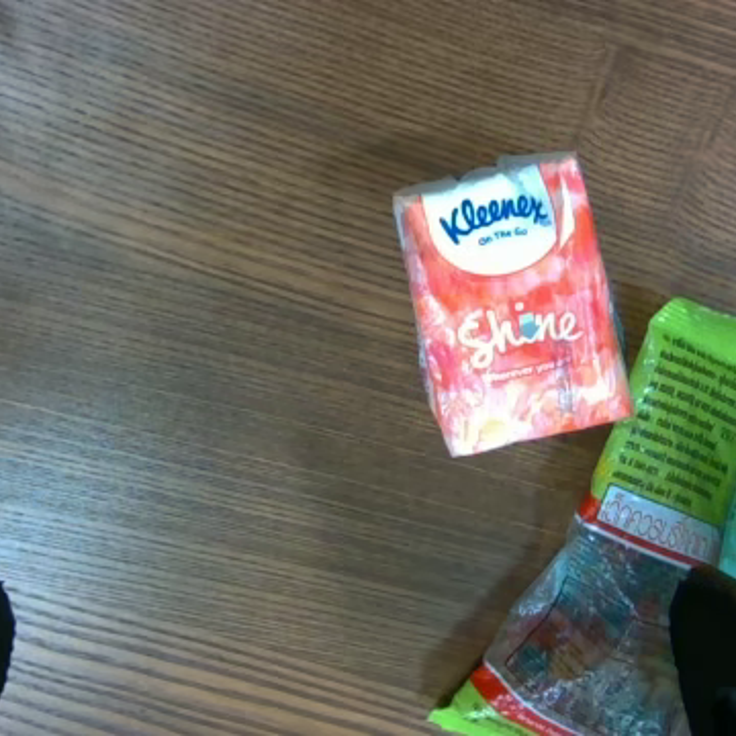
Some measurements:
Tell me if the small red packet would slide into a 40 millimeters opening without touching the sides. No.
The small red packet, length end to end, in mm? Probably 75 millimeters.
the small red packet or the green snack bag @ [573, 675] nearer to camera The small red packet is nearer the lens.
